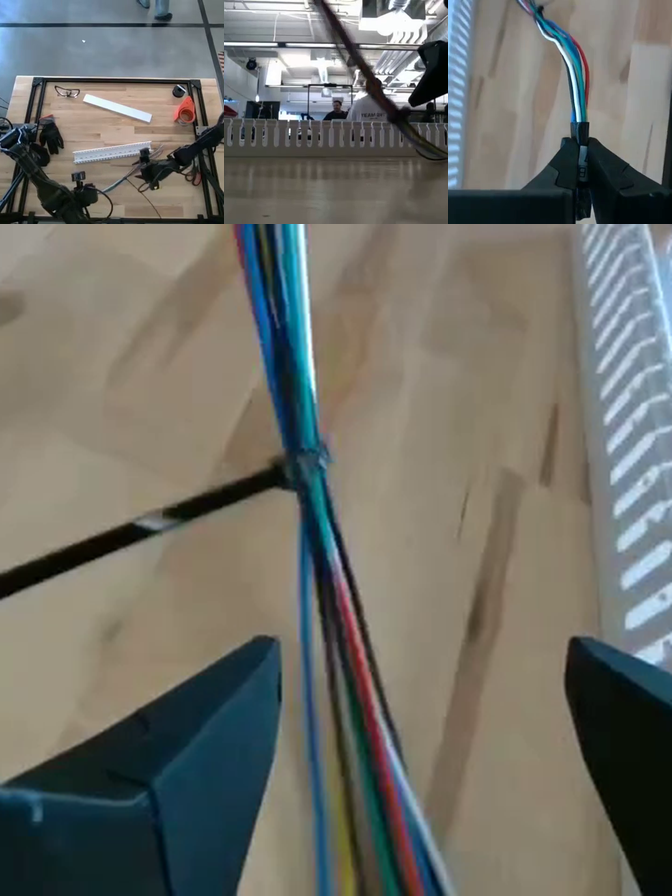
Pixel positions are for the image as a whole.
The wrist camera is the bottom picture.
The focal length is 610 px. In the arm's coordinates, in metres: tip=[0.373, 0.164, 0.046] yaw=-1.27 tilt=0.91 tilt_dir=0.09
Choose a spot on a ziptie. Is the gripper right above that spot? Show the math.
Ziptie: pixel (55, 570)
Where the gripper would land: (352, 741)
Error right in the image ≈ -0.082 m
Error up in the image ≈ 0.037 m
Image right, in the arm's axes = (cos(yaw), sin(yaw)) = (cos(-1.27), sin(-1.27)) = (0.296, -0.955)
Image up, in the arm's axes = (-sin(yaw), cos(yaw)) = (0.955, 0.296)
Move = error right · image right + error up · image up = -0.082 · (0.296, -0.955) + 0.037 · (0.955, 0.296) = (0.011, 0.089) m
Goal = tip + move = (0.373, 0.164) + (0.011, 0.089) = (0.384, 0.253) m
Length of the move = √(0.011² + 0.089²) = 0.090 m
Lined up (within 0.02 m)? 0.090 ≥ 0.02, so no
